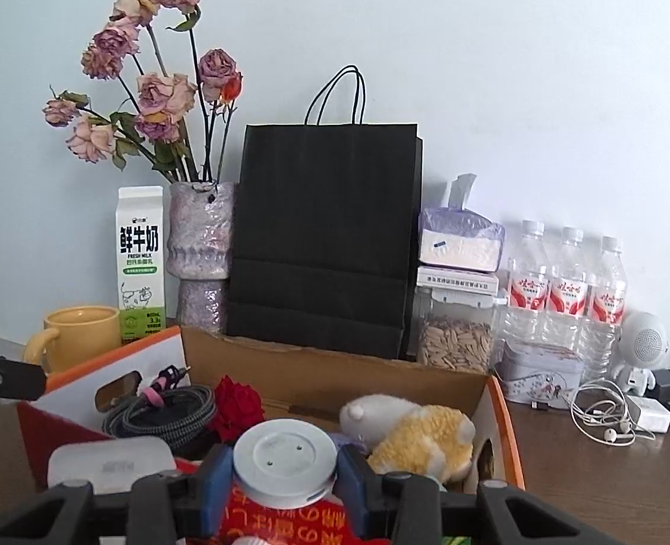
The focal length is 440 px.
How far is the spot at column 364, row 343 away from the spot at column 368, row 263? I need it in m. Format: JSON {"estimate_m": 0.105}
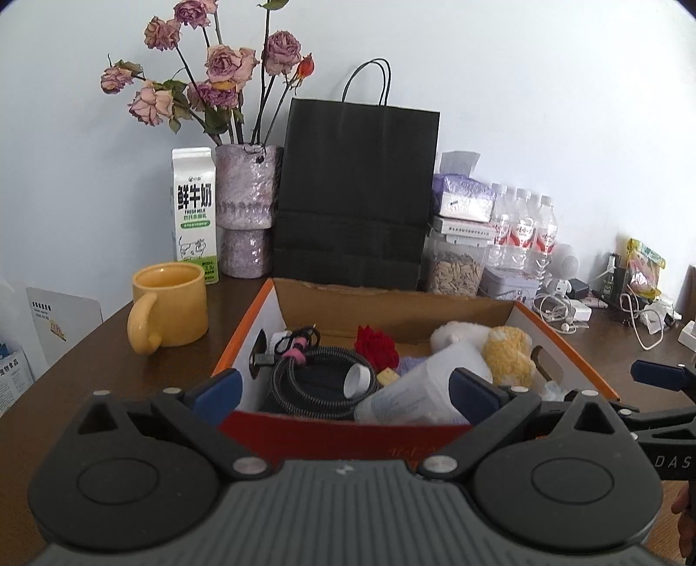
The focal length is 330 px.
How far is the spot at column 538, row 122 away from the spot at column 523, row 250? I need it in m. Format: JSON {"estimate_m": 0.294}
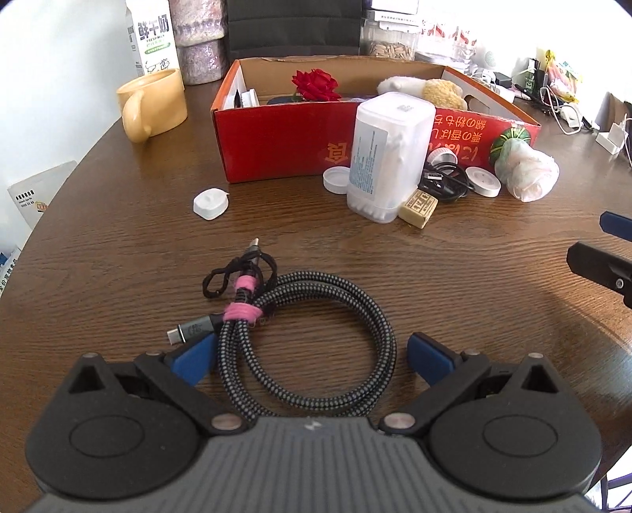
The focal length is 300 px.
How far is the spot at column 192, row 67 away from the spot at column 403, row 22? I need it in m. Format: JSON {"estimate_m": 0.418}
